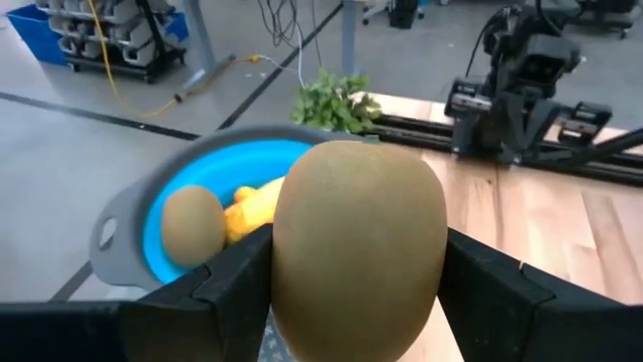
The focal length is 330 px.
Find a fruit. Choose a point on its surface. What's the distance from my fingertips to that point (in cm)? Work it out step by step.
Where the fingertips would meet: pixel (354, 241), depth: about 11.0 cm
Fruit: pixel (360, 231), depth: about 7.7 cm
Ahead = object depth - fingertip depth = 7.7 - 11.0 = -3.3 cm
Right of the fingertips: about -0.2 cm
Down from the fingertips: about -0.8 cm
Total distance = sqrt(ahead^2 + right^2 + down^2) = sqrt((-3.3)^2 + (-0.2)^2 + (-0.8)^2) = 3.4 cm
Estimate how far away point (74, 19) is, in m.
2.41
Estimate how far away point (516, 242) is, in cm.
49.3
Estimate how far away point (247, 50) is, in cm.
296.0
